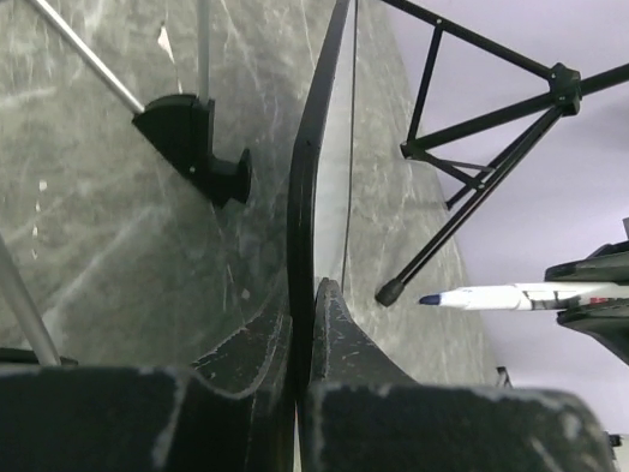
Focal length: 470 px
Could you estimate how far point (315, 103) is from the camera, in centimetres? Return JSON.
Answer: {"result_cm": 12.8}
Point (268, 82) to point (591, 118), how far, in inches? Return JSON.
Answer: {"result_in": 23.2}
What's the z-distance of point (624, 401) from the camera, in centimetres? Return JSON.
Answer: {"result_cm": 74.2}
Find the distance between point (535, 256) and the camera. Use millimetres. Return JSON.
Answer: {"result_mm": 783}
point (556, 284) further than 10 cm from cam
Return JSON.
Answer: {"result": true}
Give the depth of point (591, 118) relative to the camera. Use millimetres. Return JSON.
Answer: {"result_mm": 726}
